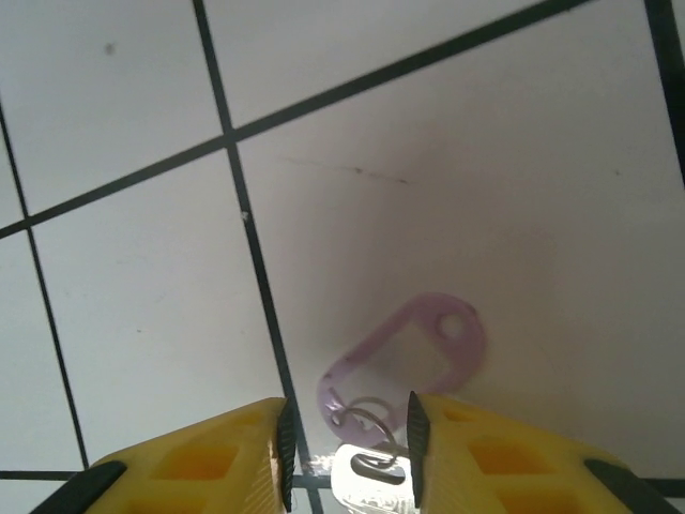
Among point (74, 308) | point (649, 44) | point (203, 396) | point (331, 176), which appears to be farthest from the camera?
point (74, 308)

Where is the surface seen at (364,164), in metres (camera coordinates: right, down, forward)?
(0.005, -0.024, 0.103)

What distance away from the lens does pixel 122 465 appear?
6.3 centimetres

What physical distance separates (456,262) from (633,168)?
39mm

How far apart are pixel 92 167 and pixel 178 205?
0.040m

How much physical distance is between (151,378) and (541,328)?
0.398 ft

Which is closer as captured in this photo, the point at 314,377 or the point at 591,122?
the point at 591,122

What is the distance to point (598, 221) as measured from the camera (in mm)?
84

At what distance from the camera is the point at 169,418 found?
14.0 cm

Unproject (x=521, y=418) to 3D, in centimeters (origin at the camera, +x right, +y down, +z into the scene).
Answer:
(4.1, 3.5, 9.5)

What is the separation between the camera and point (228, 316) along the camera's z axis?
0.125 meters

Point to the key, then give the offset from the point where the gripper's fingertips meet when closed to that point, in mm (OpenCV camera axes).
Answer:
(412, 353), offset (15, -12, 10)

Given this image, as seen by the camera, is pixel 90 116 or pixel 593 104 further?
pixel 90 116

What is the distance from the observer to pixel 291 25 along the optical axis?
107 mm

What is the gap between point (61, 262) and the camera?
0.507 feet

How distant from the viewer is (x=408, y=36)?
0.314 ft

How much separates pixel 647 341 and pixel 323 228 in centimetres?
7.4

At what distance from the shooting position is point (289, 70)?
10.9 cm
